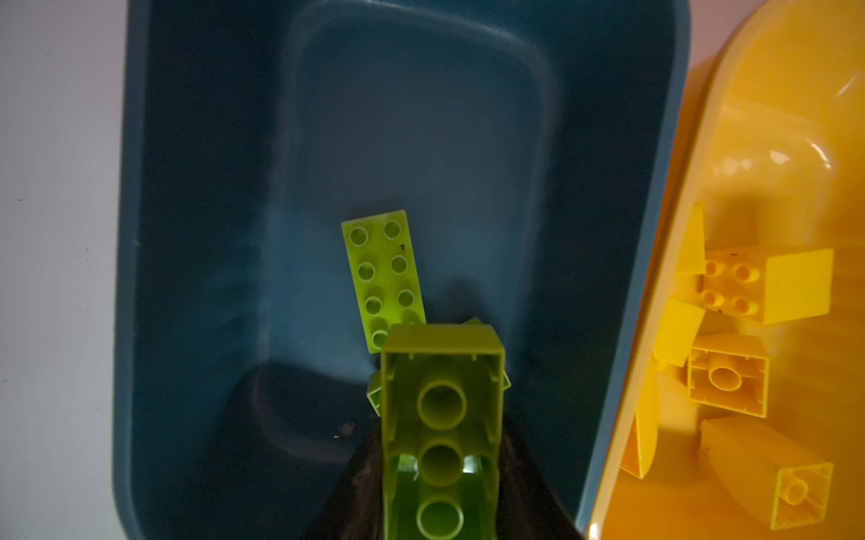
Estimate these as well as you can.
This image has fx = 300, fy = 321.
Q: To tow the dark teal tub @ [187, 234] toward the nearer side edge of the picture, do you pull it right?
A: no
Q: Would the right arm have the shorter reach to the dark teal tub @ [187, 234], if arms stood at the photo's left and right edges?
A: no
